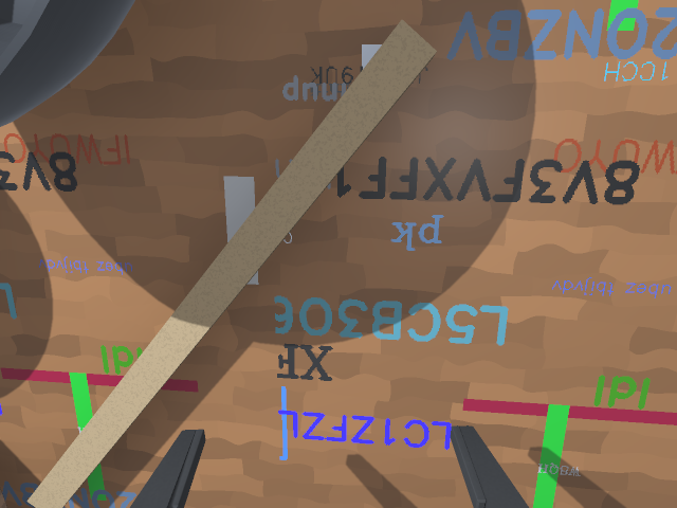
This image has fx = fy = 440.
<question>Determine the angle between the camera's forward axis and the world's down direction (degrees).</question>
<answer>17</answer>
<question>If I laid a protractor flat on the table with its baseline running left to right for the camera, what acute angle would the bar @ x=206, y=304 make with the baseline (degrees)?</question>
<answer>50</answer>
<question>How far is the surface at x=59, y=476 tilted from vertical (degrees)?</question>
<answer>90</answer>
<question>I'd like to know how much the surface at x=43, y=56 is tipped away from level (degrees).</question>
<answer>84</answer>
